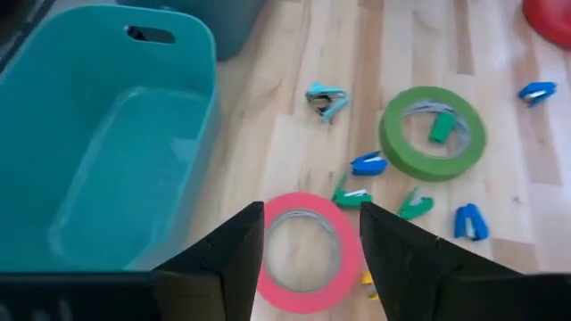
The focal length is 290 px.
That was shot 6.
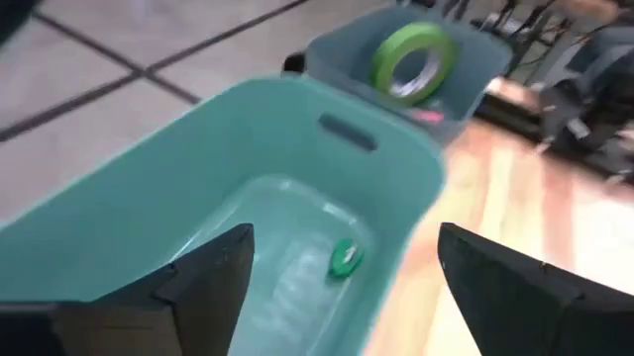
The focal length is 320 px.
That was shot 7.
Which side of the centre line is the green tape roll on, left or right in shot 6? Right.
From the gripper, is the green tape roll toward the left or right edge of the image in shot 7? Right.
